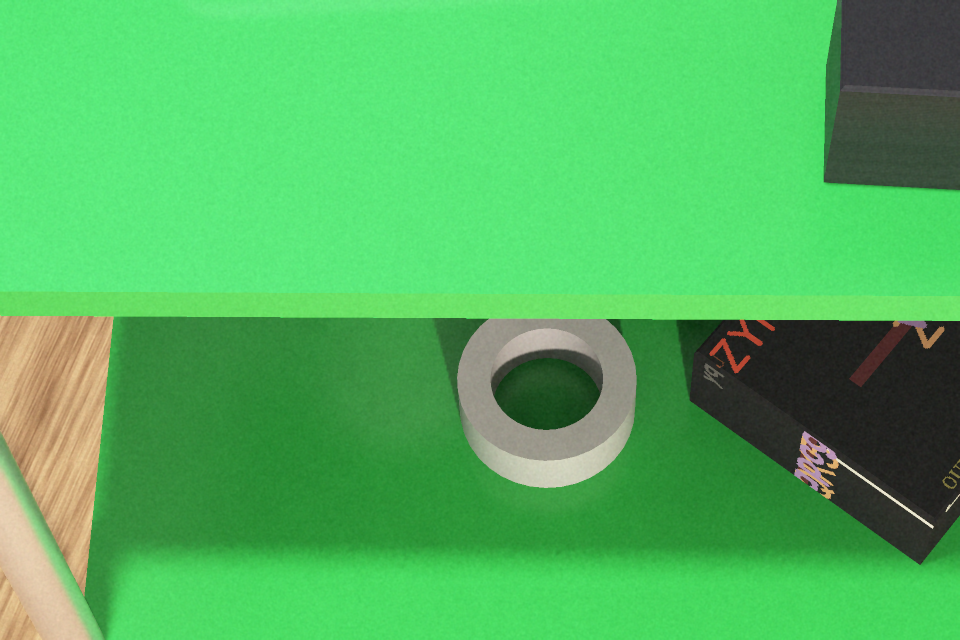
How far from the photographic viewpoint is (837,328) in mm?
674

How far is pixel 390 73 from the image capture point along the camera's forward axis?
0.504 meters

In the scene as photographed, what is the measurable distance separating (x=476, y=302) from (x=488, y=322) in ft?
0.692

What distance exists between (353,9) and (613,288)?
86 millimetres

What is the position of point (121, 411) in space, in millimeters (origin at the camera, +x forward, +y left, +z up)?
(705, 105, -27)

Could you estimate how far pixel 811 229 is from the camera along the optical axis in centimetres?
48.3

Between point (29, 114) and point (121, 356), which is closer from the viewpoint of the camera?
point (29, 114)

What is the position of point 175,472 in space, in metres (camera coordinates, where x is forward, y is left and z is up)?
(0.696, 0.088, -0.044)

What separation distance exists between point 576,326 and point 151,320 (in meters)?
0.128

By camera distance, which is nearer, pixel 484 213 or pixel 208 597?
pixel 484 213

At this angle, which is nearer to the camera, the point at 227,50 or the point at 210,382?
the point at 227,50

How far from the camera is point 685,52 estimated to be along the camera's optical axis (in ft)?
1.652

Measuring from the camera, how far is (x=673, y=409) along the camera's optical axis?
0.700 meters

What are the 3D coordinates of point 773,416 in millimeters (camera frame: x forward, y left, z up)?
(668, -81, -27)

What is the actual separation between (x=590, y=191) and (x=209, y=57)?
0.283 feet

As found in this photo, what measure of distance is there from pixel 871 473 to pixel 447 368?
131 millimetres

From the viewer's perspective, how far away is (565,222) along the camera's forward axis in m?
0.486

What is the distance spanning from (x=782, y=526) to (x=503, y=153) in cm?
22.5

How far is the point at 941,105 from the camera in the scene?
0.458m

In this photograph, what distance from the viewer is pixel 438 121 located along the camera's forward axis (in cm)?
49.8

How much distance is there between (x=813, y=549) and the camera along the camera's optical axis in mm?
678
